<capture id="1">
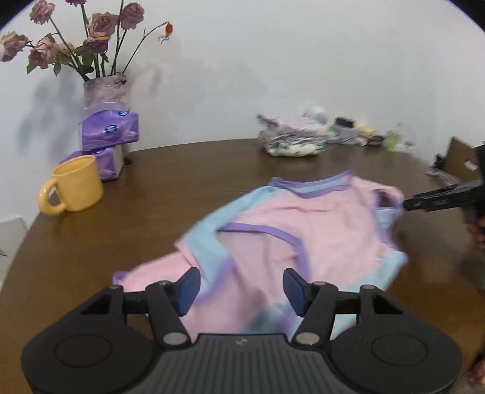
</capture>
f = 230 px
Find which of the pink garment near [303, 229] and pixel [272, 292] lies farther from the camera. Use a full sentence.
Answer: Comparing the pink garment near [303, 229] with pixel [272, 292], the object at greater depth is the pink garment near [303, 229].
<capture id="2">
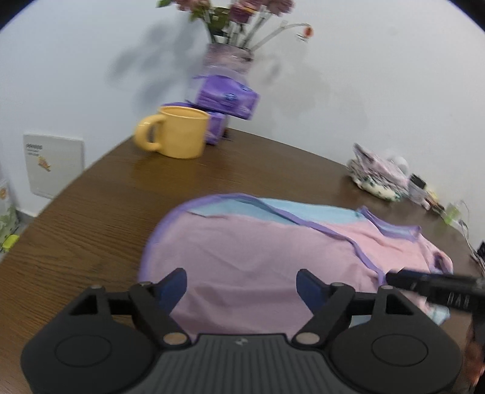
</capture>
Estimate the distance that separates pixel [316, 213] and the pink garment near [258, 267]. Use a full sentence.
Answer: distance from pixel [316, 213] to the pink garment near [258, 267] is roughly 16.8 centimeters
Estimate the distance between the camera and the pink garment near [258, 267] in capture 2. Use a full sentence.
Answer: Looking through the camera, the pink garment near [258, 267] in capture 2 is about 22.7 centimeters away.
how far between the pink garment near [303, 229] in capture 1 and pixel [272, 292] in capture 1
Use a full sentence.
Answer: Measured in 3D, the distance from the pink garment near [303, 229] in capture 1 to pixel [272, 292] in capture 1 is 11.4 centimeters.
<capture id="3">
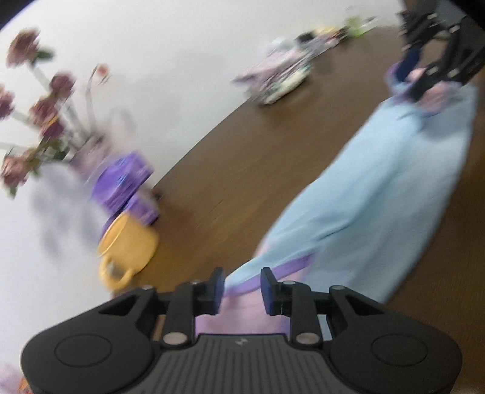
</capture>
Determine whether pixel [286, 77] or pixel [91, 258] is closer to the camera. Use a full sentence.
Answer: In the depth comparison of pixel [286, 77] and pixel [91, 258], the closer one is pixel [286, 77].
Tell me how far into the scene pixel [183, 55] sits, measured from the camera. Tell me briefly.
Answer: The camera sees pixel [183, 55] at a depth of 55.9 centimeters.
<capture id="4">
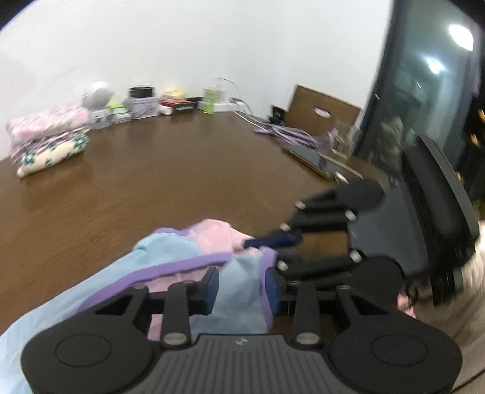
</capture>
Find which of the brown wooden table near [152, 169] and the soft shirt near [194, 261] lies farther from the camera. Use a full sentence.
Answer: Of the two, the brown wooden table near [152, 169] and the soft shirt near [194, 261], the farther is the brown wooden table.
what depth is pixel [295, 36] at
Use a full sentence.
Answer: The estimated depth of pixel [295, 36] from the camera is 108.7 centimeters.
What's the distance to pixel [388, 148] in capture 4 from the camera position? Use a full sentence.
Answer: The distance between the lens and pixel [388, 148] in capture 4 is 171.8 centimeters.
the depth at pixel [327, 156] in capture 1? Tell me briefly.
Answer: The scene depth at pixel [327, 156] in capture 1 is 63.0 centimeters.
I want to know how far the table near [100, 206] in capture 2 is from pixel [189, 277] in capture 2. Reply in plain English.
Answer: Straight-line distance, the table near [100, 206] in capture 2 to pixel [189, 277] in capture 2: 14.9 centimeters.
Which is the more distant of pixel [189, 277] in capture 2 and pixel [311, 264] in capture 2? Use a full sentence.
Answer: Given pixel [189, 277] in capture 2 and pixel [311, 264] in capture 2, the farther one from the lens is pixel [311, 264] in capture 2.
